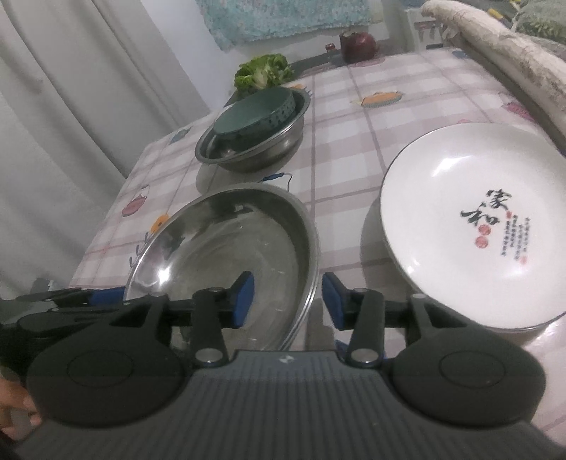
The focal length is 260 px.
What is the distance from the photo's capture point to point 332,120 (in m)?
0.335

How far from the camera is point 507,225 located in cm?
14.7

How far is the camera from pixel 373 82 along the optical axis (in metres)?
0.369

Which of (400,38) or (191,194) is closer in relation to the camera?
(191,194)

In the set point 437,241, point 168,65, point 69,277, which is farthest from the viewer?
point 168,65

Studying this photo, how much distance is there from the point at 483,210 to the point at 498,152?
0.225 ft

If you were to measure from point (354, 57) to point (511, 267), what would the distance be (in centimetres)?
57.5

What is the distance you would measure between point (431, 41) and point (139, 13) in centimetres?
192.6

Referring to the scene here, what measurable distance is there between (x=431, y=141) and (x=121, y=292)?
0.323 m

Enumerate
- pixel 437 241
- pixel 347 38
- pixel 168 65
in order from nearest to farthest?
pixel 437 241 < pixel 347 38 < pixel 168 65

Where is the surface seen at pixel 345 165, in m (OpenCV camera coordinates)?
(0.061, -0.051, 0.266)

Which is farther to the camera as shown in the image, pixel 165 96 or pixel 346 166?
pixel 165 96

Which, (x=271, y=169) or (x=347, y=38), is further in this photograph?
(x=347, y=38)

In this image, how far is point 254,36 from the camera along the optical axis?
168.1 centimetres

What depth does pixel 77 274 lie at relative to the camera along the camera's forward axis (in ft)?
1.224

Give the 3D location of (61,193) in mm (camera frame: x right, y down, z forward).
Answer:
(-1082, -101, 926)

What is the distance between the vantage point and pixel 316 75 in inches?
18.73

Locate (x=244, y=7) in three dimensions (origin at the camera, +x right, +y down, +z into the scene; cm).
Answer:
(-31.0, -153.6, 150.4)

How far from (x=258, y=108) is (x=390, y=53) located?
478 mm

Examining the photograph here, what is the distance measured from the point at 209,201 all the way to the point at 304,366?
9.19 inches

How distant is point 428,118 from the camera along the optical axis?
0.860ft

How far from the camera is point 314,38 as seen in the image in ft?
5.471

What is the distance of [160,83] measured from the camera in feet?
4.923
